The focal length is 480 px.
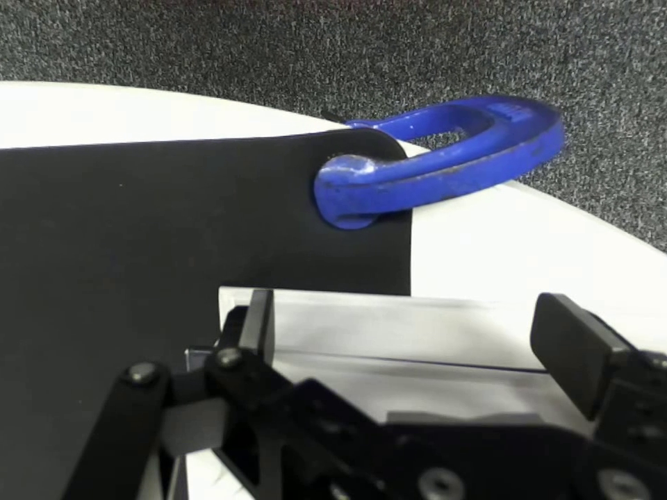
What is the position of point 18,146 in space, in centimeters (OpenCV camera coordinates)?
(-12.5, -4.1, 18.3)

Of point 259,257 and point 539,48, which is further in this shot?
point 539,48

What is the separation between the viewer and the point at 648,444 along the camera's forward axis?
86 mm

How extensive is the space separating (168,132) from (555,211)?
0.512 ft

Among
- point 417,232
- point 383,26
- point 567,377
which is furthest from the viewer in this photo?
point 383,26

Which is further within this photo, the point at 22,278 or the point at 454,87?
the point at 454,87

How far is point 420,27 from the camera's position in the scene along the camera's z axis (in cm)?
82.1

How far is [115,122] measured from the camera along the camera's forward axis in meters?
0.184

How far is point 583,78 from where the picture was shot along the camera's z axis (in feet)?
2.782

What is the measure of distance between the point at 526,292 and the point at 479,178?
0.071 metres

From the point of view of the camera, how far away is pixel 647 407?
9.6cm

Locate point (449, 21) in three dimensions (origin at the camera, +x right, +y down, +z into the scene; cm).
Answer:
(19.6, -38.7, 81.7)

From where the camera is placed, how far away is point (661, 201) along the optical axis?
93.0cm

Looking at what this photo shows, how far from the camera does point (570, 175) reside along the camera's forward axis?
36.06 inches

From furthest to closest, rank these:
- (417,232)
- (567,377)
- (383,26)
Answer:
(383,26)
(417,232)
(567,377)

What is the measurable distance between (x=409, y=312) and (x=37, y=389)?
0.186m

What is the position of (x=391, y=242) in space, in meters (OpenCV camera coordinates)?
(0.023, -0.003, 0.192)

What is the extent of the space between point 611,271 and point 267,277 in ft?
0.459

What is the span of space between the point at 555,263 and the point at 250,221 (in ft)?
0.407

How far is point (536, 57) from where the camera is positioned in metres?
0.836

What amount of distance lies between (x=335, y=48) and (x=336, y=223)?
2.422 ft

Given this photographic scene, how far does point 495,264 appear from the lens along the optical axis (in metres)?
0.197

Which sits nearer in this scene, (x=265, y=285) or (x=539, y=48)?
(x=265, y=285)
